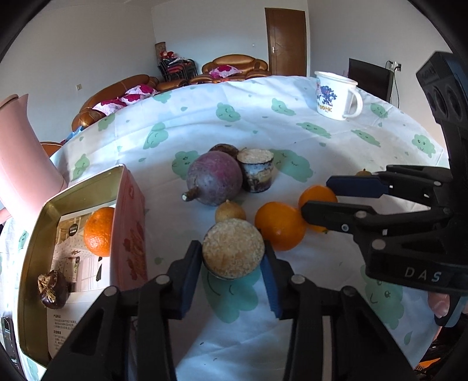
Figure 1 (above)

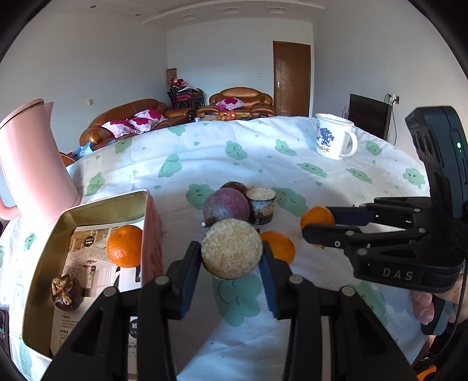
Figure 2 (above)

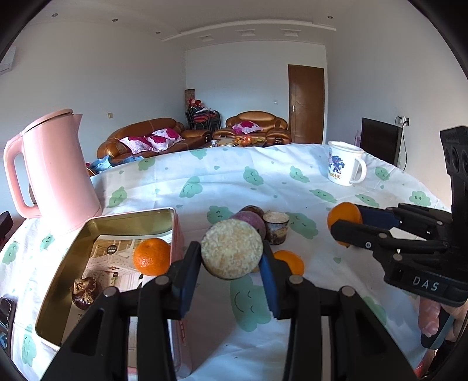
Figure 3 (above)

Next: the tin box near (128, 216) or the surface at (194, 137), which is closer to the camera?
the tin box near (128, 216)
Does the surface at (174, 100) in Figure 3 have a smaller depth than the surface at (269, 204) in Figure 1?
no
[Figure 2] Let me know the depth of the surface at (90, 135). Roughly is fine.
171 cm
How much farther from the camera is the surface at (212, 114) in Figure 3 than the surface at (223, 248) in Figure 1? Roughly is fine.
374 cm
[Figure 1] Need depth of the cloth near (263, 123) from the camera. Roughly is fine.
29 cm
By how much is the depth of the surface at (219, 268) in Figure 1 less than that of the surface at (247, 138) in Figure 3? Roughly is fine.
202 cm
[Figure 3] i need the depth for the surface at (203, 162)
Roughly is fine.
42 cm
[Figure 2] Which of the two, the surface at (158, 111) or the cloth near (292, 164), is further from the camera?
the surface at (158, 111)
